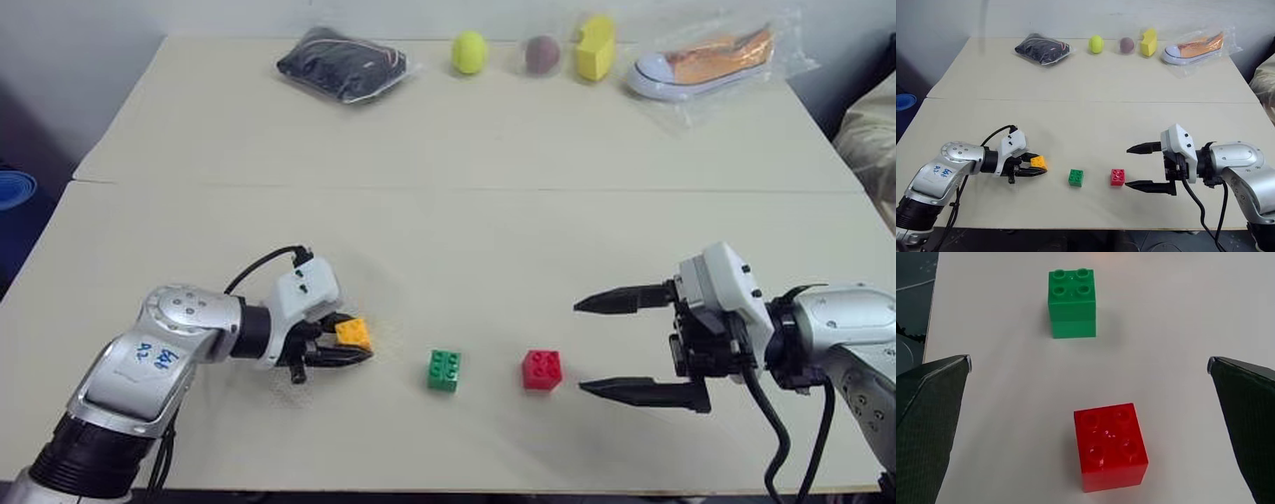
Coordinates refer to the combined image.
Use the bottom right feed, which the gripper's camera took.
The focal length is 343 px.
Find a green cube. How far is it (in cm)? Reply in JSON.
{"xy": [1072, 303], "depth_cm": 21.3}
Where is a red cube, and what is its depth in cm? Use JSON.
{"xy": [1110, 446], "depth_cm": 15.5}
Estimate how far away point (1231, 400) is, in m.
0.09
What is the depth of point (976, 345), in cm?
24.2
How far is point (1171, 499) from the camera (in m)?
0.17
